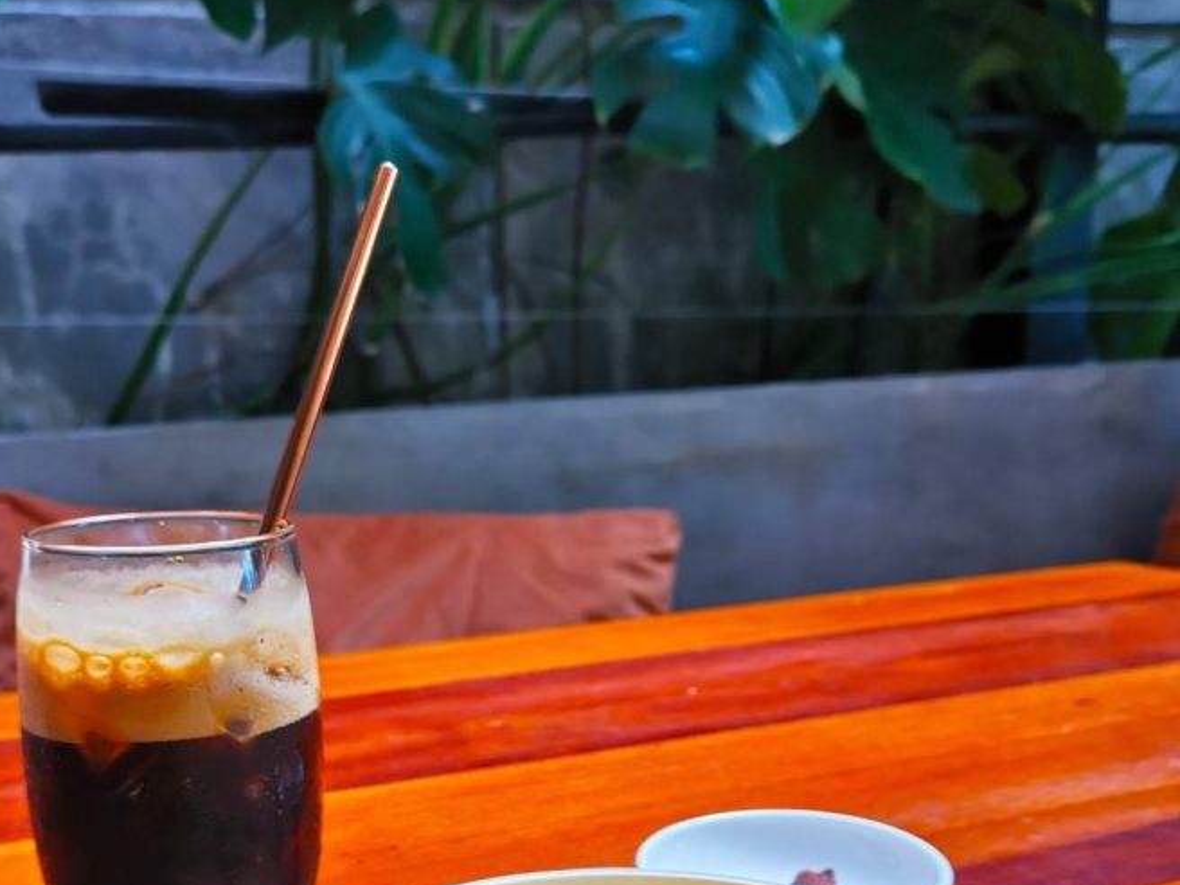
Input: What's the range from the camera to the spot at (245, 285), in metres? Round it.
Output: 1.7 m.
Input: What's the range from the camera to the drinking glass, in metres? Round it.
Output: 0.6 m.
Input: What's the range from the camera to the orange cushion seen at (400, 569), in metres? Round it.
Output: 1.4 m.
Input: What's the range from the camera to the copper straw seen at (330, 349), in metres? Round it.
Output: 0.6 m.
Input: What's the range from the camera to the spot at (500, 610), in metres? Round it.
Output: 1.4 m.
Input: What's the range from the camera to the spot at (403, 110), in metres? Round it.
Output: 1.5 m.
